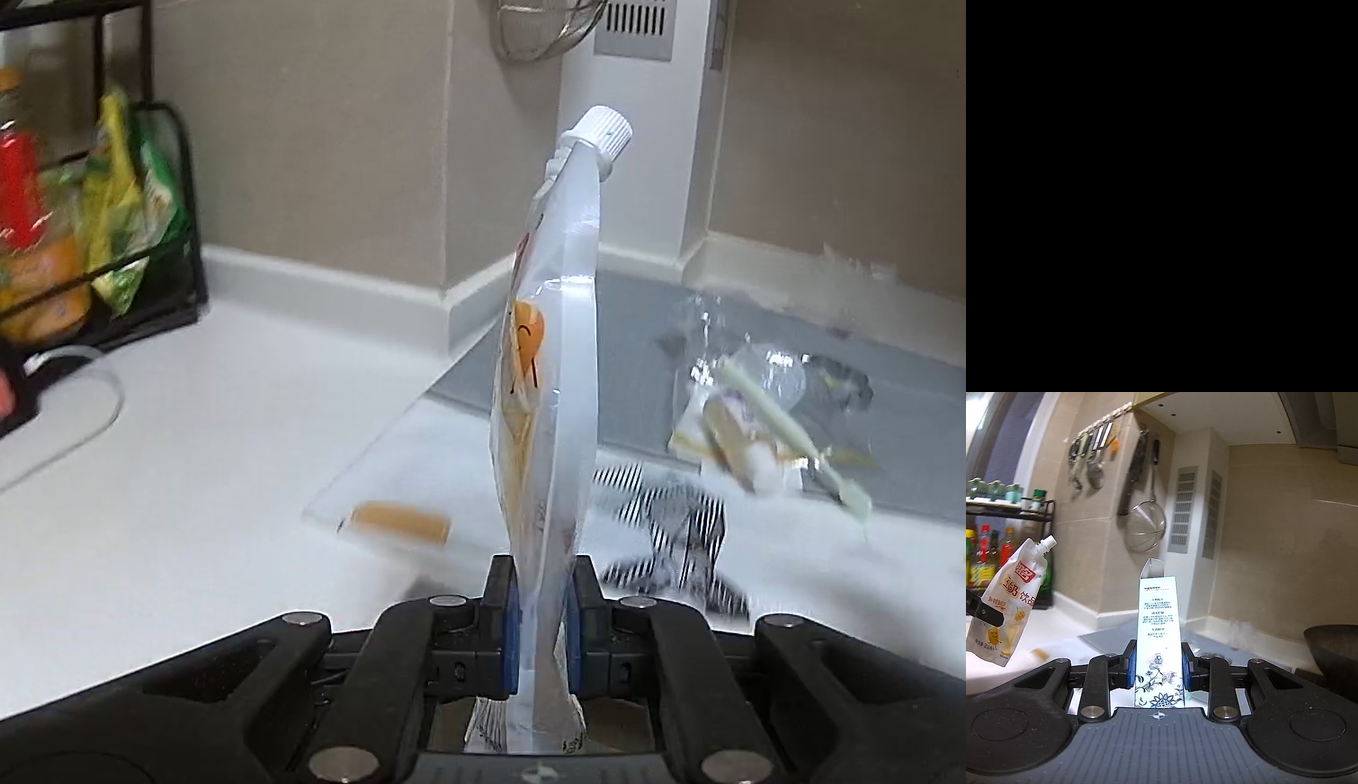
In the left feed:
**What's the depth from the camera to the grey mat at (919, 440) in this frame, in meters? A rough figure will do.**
0.47

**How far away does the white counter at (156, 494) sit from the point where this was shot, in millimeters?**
411

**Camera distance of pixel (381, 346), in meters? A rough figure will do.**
0.59

